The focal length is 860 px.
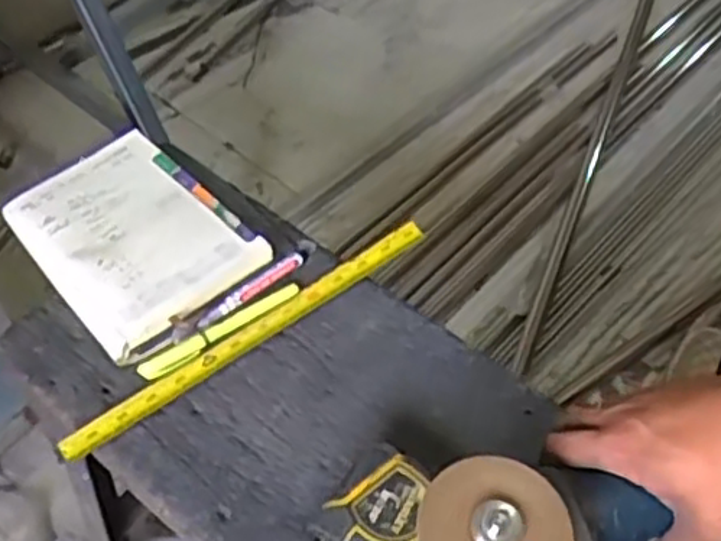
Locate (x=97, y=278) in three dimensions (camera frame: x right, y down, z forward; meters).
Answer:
(-0.210, 0.006, 0.686)

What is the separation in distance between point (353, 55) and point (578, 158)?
1.437ft

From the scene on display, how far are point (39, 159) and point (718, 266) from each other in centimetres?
99.8

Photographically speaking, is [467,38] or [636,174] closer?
[636,174]

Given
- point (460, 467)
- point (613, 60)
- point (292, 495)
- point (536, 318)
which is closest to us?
point (460, 467)

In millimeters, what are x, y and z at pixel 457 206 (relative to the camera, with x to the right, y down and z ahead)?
(147, -98, 1306)

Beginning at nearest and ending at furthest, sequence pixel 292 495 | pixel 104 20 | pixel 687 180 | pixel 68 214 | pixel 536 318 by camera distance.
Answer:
pixel 292 495 → pixel 68 214 → pixel 104 20 → pixel 536 318 → pixel 687 180

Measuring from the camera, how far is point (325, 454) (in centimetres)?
62.8

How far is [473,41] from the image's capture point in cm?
147.0

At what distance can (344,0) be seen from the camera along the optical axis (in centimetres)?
156.9

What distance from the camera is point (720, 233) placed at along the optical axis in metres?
1.224

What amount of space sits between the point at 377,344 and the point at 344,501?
0.496ft

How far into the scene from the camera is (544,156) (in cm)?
131.6

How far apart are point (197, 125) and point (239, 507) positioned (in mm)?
881

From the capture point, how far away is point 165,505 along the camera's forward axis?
60.9cm

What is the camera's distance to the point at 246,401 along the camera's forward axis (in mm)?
655

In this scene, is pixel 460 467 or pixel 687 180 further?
pixel 687 180

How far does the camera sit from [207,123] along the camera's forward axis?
53.96 inches

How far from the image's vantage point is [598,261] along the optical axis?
1.205 meters

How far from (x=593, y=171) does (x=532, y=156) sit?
0.312 ft

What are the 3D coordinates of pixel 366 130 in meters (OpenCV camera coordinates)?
(0.009, -0.226, 1.390)

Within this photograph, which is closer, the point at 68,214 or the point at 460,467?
the point at 460,467

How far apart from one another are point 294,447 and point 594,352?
1.998 ft
